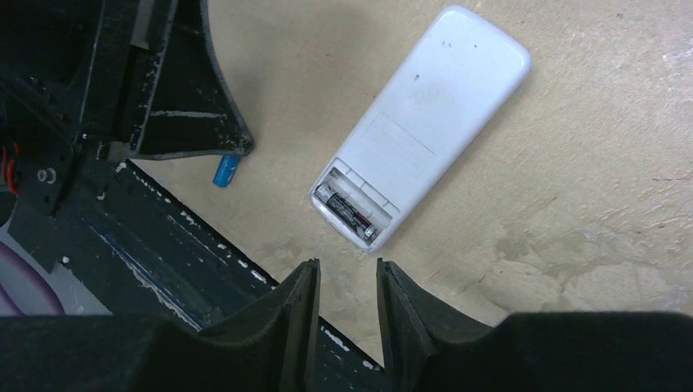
1. Would a right-to-left scan of this photo reach the blue battery seen at (225, 170) before the white remote control?
no
2. If you read the photo like a line of English text, does the blue battery seen at (225, 170) come after or before the middle?
before
